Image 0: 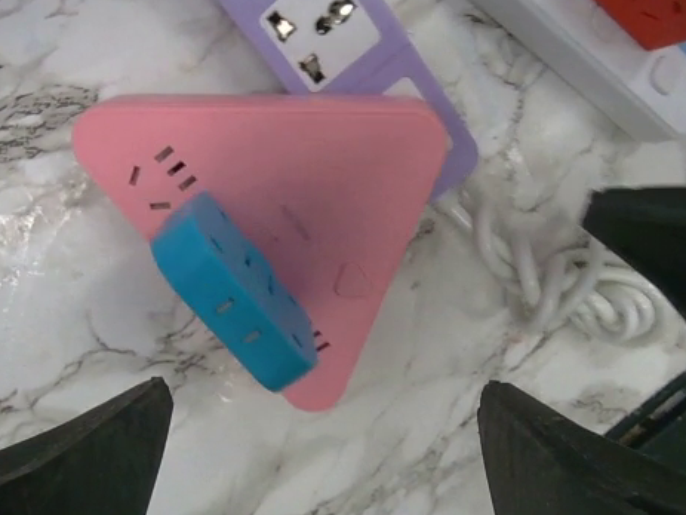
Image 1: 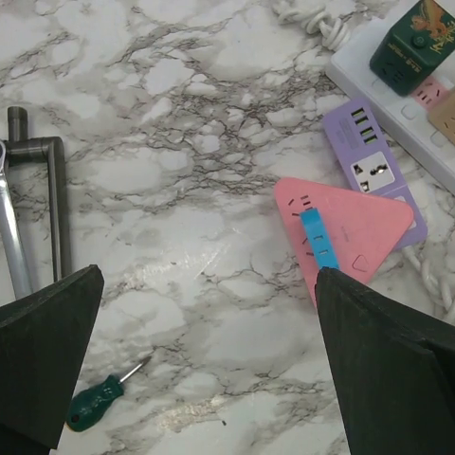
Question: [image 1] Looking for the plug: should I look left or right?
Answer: Right

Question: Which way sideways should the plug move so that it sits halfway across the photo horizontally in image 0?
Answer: Right

